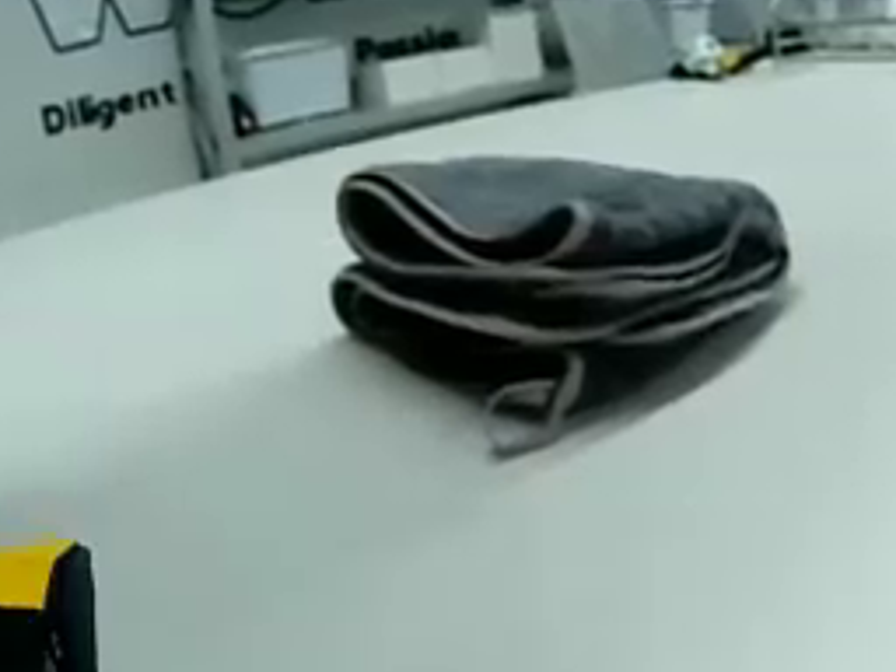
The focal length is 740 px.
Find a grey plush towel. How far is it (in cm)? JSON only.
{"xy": [540, 285], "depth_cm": 28.3}
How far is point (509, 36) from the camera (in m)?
2.89
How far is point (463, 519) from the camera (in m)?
0.23
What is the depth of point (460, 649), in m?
0.17
